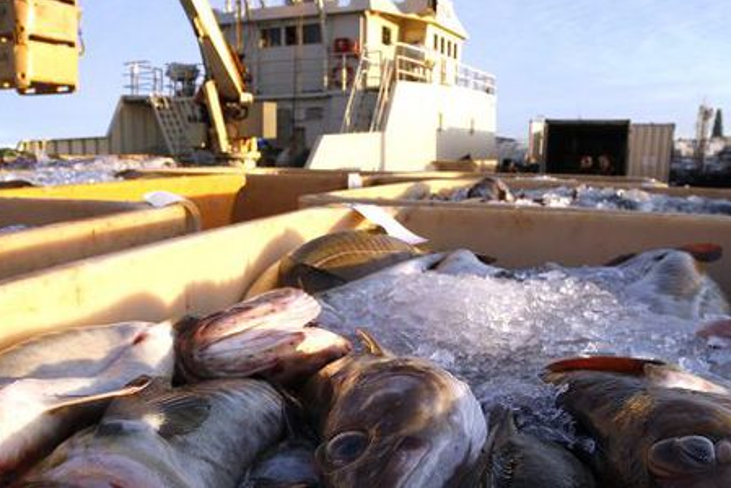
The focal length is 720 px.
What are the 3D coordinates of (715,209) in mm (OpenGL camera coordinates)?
(2534, 247, -5461)

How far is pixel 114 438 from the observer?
47.6 inches

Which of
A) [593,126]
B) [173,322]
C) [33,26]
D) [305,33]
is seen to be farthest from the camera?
[305,33]

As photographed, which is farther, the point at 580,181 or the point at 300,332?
the point at 580,181

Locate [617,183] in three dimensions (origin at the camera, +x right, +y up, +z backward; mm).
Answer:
(2862, 687, -8492)

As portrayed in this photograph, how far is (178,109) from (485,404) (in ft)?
68.8

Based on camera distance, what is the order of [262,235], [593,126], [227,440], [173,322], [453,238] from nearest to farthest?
[227,440] → [173,322] → [262,235] → [453,238] → [593,126]

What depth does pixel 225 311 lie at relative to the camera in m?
2.06

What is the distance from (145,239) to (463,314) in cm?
165

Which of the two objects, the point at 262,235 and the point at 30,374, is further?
the point at 262,235

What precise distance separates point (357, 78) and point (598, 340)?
1706 centimetres

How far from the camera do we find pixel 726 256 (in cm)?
381

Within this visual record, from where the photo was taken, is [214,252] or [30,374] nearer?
[30,374]

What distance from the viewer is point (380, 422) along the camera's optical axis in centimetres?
142

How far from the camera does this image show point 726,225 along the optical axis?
3.83 meters

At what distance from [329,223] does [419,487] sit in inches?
117

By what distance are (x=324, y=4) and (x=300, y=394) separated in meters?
20.6

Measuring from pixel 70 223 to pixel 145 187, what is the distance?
3350 mm

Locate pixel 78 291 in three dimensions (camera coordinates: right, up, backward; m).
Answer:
(-0.86, -0.14, -2.10)

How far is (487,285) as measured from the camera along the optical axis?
290cm

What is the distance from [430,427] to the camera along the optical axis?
1.38 meters

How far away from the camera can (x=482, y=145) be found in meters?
24.5

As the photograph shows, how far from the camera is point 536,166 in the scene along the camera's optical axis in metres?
21.2
